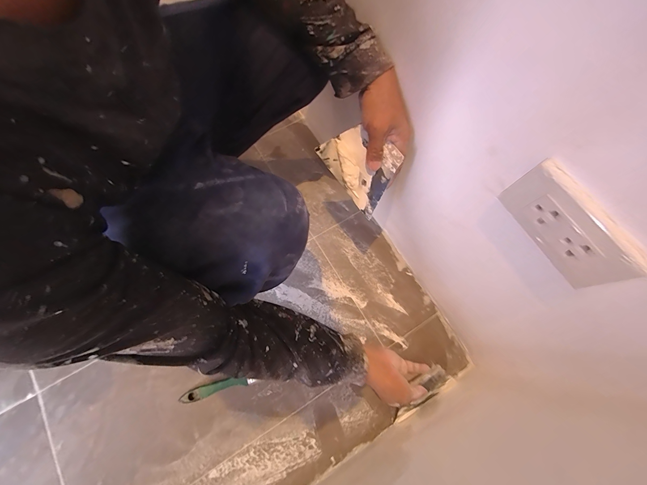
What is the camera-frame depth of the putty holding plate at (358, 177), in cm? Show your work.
Opposite edges: (316, 147), (371, 218)
True span across the view ≈ 13.5 cm
Span in pixels = √((371 - 316)² + (218 - 147)²) = 90 px
Focal length ≈ 280 px
Distance = focal length · true span / span in pixels = 280 · 13.5 / 90 = 42.0 cm
